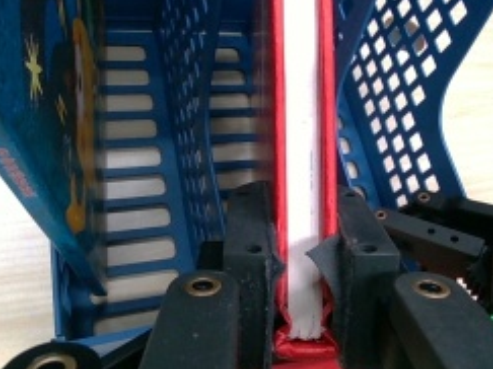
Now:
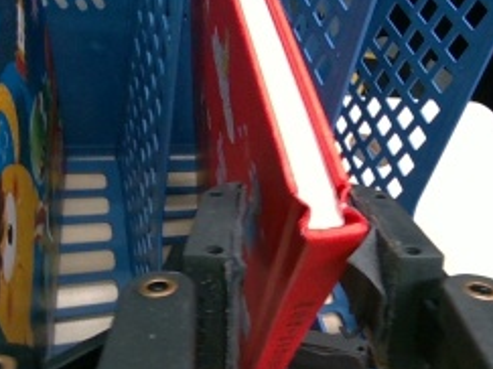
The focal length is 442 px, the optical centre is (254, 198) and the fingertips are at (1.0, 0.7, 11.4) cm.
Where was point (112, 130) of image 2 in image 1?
[150, 3]
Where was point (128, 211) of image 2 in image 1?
[168, 83]
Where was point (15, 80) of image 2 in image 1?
out of view
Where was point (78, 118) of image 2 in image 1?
out of view
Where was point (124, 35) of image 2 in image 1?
out of view
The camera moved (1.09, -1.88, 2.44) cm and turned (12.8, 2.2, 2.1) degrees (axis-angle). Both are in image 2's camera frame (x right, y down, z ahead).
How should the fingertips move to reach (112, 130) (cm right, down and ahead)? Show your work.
In image 1: (150, 3)
Lens distortion: small
Without the rotation = (150, 3) rotated by (-12.8, -2.2, -2.1) degrees = (135, 115)
Disparity in x = 135 - 112 = 23 px
Pixels from centre = 135 - 254 = -119 px
Depth = (focal length · move right - pixels from centre · move ahead) / disparity = (442 · 1.09 - (-119) · 2.44) / 23 = (481.78 - (-290.36)) / 23 = 772.14 / 23 = 33.6 cm
Right of the camera = (x - centre x) · depth / focal length = (112 - 254) · 33.6 / 442 = -10.8 cm
Down from the camera = (y - centre y) · depth / focal length = (130 - 198) · 33.6 / 442 = -5.2 cm
From the fingertips = (right, down, depth) - fingertips = (-10.8, -5.2, 33.6) - (1.0, 0.7, 11.4) = (-11.8, -5.9, 22.2) cm
If I closed now, would that point be between the fingertips? no
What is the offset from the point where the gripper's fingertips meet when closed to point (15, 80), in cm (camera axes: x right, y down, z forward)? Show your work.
In image 1: out of view, so can't triangulate
Depth by eye ≈ 18.7 cm
Right of the camera = (x - centre x) · depth / focal length = (15 - 254) · 18.7 / 442 = -10.1 cm
Down from the camera = (y - centre y) · depth / focal length = (80 - 198) · 18.7 / 442 = -5.0 cm
From the fingertips = (right, down, depth) - fingertips = (-10.1, -5.0, 18.7) - (1.0, 0.7, 11.4) = (-11.1, -5.7, 7.3) cm
If I closed now, would that point be between the fingertips? no
